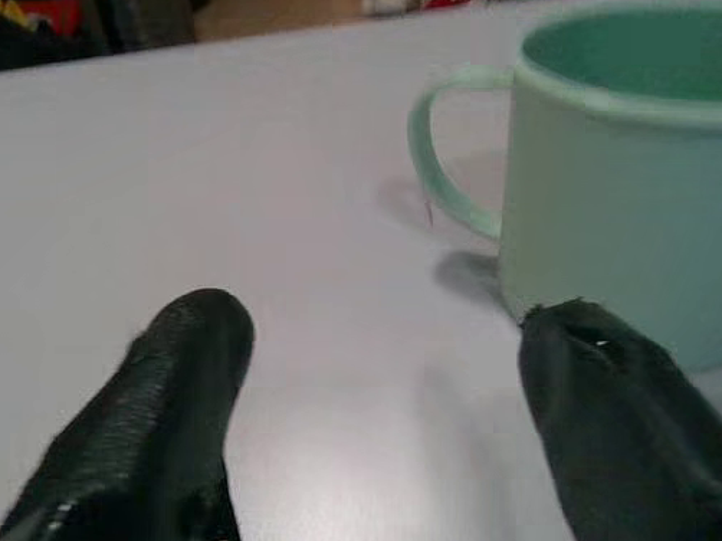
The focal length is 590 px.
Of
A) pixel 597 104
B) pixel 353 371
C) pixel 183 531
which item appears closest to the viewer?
pixel 183 531

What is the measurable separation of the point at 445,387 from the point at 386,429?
0.068 ft

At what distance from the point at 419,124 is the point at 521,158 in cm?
5.1

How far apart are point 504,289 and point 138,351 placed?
132 mm

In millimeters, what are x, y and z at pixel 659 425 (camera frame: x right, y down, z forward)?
(34, 18, 67)

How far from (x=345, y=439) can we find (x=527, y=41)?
0.386ft

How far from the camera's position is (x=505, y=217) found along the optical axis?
0.174 meters

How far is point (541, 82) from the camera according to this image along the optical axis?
13.7cm

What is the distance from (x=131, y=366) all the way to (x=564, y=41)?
0.154 metres

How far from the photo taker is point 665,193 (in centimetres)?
12.9

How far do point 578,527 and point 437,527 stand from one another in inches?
2.22

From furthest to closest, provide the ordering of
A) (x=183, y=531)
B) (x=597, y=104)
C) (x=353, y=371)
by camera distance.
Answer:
1. (x=353, y=371)
2. (x=597, y=104)
3. (x=183, y=531)

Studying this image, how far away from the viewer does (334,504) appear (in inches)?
5.40

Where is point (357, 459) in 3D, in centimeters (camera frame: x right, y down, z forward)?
(-0.1, 4.8, 14.5)

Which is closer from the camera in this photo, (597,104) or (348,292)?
(597,104)

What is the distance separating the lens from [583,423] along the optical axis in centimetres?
7.9

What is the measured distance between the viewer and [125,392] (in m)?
0.066

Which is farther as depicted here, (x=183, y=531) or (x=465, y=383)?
(x=465, y=383)

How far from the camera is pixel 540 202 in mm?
152

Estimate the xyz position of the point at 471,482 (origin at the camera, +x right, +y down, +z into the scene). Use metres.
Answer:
(0.026, 0.050, 0.138)

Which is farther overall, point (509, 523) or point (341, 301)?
point (341, 301)

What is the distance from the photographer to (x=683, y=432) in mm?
65

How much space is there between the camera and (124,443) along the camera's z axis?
0.198 feet
